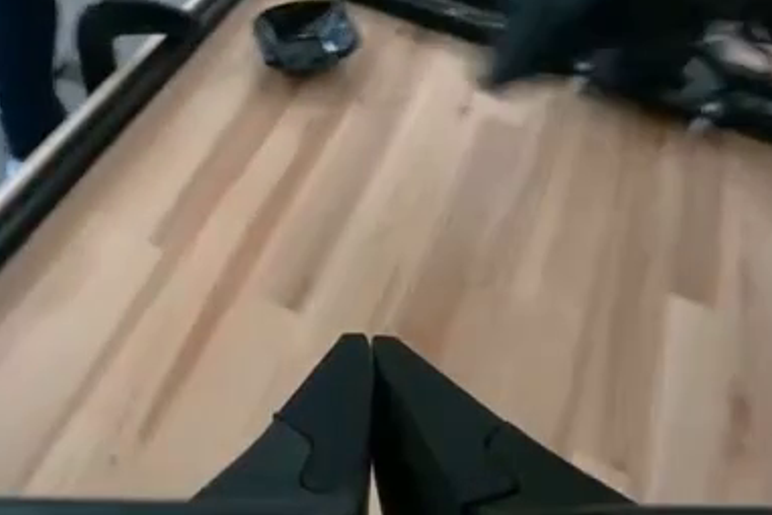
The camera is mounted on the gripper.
Give me the width of the small glossy black dish, please.
(A) 0.052 meters
(B) 0.135 meters
(C) 0.084 meters
(C) 0.084 meters
Report the depth value at the small glossy black dish.
(A) 0.116 meters
(B) 1.209 meters
(C) 0.254 meters
(D) 0.554 meters
(D) 0.554 meters
